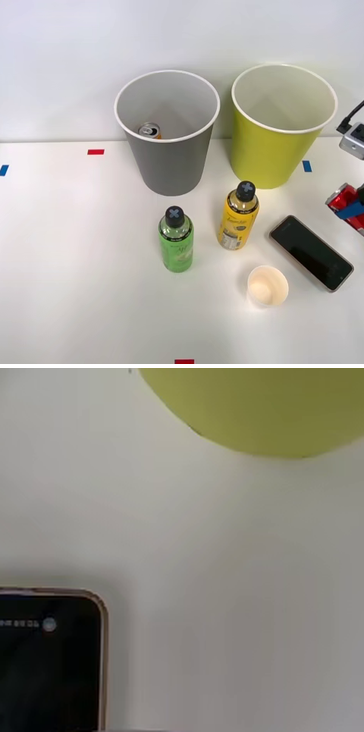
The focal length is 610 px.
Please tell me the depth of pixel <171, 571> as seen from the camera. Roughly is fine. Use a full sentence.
The distance from the camera to pixel <171, 571> is 0.30 metres.

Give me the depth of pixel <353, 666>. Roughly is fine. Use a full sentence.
The distance from the camera to pixel <353, 666> is 0.31 metres.

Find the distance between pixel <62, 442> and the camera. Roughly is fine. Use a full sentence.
From where the picture was taken, pixel <62, 442> is about 0.30 metres away.

